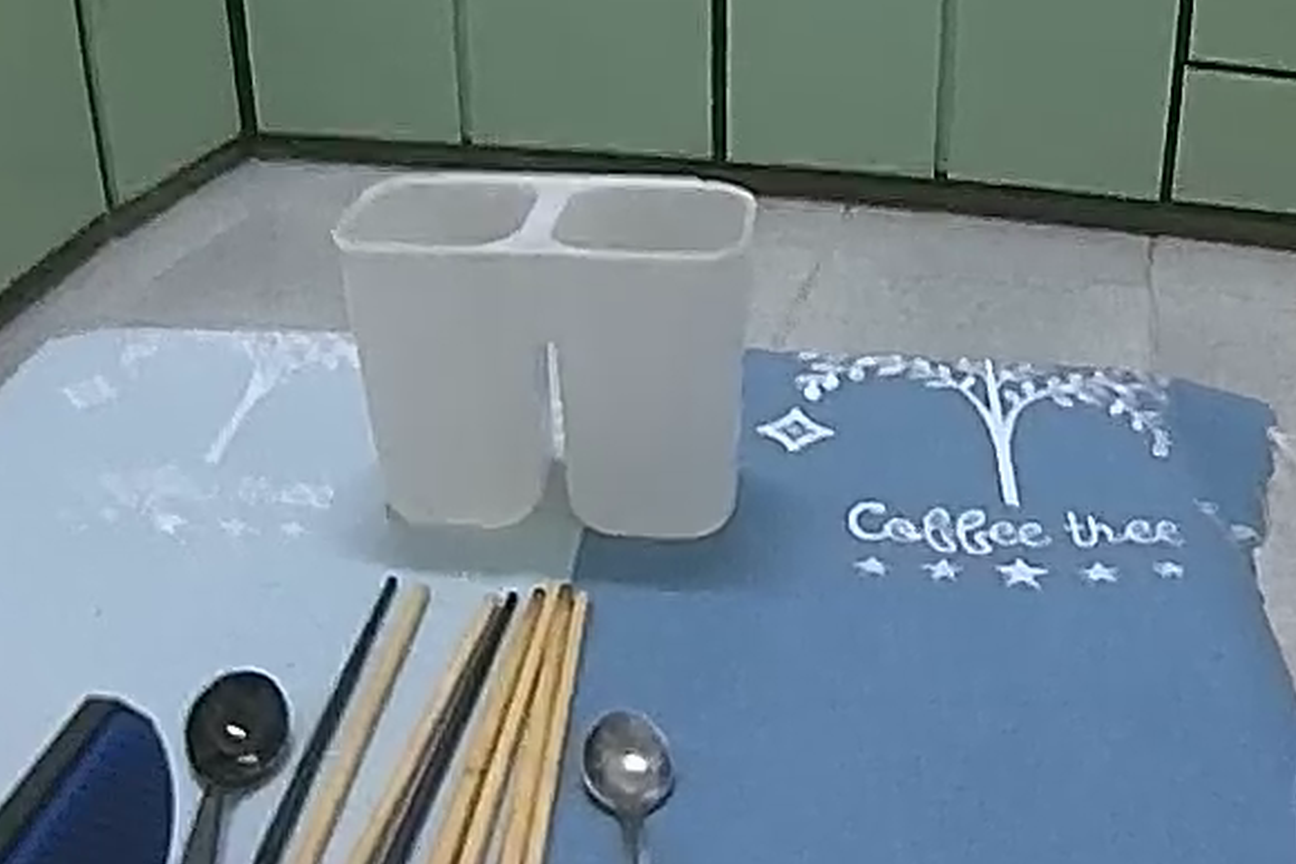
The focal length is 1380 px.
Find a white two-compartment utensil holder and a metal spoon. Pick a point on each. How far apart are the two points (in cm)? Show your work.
White two-compartment utensil holder: at (479, 277), depth ≈ 48.1 cm
Metal spoon: at (626, 762), depth ≈ 40.7 cm
Difference in the image plane ≈ 16.2 cm
Depth difference = 48.1 − 40.7 = 7.4 cm
Straight-line distance = √(difference in the image plane² + depth difference²) = √(16.2² + 7.4²) = 17.8 cm
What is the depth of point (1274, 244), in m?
2.08
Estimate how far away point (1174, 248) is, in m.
2.08
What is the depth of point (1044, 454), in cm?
58.2
